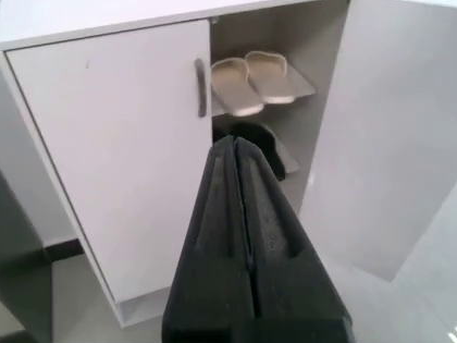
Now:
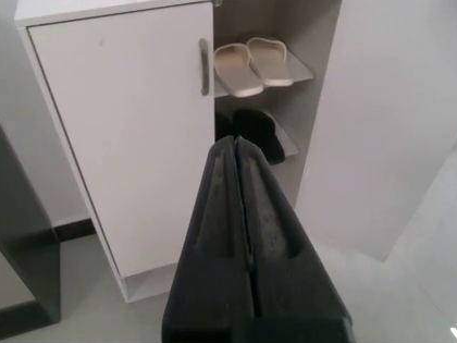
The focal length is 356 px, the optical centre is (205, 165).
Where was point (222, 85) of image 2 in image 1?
[219, 102]
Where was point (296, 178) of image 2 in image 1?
[298, 194]
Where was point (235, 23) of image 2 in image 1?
[230, 35]
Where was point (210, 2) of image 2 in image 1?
[206, 20]
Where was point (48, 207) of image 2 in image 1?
[38, 226]
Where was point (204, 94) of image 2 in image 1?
[200, 116]
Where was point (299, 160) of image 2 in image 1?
[301, 177]
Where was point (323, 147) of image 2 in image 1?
[327, 165]
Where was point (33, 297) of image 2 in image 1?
[20, 327]
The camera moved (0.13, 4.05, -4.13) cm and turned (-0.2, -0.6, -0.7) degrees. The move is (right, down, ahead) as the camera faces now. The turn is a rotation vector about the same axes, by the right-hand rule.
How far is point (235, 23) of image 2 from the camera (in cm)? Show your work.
In image 1: (230, 35)
Lens distortion: small
Corrected for the turn = (230, 35) rotated by (0.2, 0.6, 0.7) degrees = (235, 34)
Parallax in y = 34 - 23 = 11 px
Pixels from centre = 34 - 165 = -131 px
Depth = (focal length * move down - pixels from centre * move ahead) / parallax = (356 * 4.05 - (-131) * (-4.13)) / 11 = (1441.8 - 541.03) / 11 = 900.77 / 11 = 81.9 cm
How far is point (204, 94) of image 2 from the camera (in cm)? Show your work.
In image 1: (200, 116)
Lens distortion: small
Corrected for the turn = (200, 116) rotated by (0.2, 0.6, 0.7) degrees = (204, 115)
Parallax in y = 115 - 94 = 21 px
Pixels from centre = 115 - 165 = -50 px
Depth = (focal length * move down - pixels from centre * move ahead) / parallax = (356 * 4.05 - (-50) * (-4.13)) / 21 = (1441.8 - 206.5) / 21 = 1235.3 / 21 = 58.8 cm
